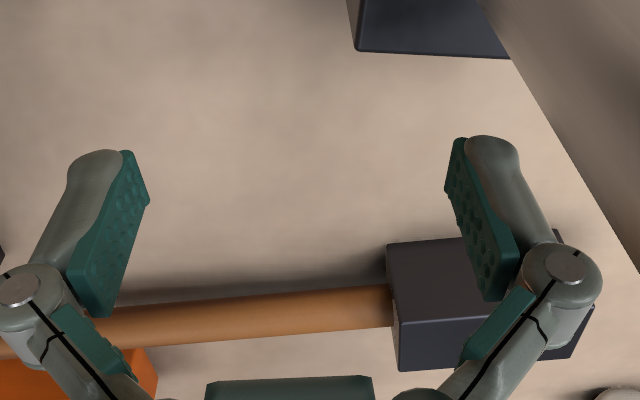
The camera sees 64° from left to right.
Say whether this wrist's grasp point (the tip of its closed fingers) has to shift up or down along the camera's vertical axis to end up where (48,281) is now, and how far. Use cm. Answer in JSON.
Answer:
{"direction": "down", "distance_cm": 2.2}

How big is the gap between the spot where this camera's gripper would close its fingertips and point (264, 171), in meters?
0.143

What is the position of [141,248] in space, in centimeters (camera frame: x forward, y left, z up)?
(29.9, 10.3, -2.8)

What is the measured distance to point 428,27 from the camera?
14.6 cm

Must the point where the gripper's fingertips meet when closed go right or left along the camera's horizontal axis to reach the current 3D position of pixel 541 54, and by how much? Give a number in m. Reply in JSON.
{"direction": "right", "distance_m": 0.038}

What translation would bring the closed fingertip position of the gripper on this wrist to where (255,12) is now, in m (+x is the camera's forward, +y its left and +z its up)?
(0.083, 0.020, 0.066)

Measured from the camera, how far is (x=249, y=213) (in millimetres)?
282

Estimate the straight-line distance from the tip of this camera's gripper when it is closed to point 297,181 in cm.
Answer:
14.7

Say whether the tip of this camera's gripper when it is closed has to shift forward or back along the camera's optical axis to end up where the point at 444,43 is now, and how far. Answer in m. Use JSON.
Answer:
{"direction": "forward", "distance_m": 0.030}

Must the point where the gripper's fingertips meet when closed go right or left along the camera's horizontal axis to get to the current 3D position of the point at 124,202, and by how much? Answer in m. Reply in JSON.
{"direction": "left", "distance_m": 0.035}

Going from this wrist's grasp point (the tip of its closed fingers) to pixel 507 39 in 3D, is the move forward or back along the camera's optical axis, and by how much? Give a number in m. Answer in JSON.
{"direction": "back", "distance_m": 0.028}

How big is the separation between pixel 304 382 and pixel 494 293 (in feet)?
0.159

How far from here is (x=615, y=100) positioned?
0.197 feet

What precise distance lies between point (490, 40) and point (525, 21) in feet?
0.240

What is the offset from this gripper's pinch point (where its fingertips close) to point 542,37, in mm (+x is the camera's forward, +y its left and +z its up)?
(-44, -38, 16)

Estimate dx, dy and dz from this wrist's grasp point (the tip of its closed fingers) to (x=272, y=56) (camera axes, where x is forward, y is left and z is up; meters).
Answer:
(0.097, 0.014, 0.052)

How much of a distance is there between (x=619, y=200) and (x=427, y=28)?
100mm

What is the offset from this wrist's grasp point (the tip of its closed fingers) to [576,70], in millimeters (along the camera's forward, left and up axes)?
(-52, -39, 9)

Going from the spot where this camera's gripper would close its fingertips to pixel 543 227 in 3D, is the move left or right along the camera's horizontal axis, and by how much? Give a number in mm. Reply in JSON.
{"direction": "right", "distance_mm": 47}

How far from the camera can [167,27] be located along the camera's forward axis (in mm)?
206
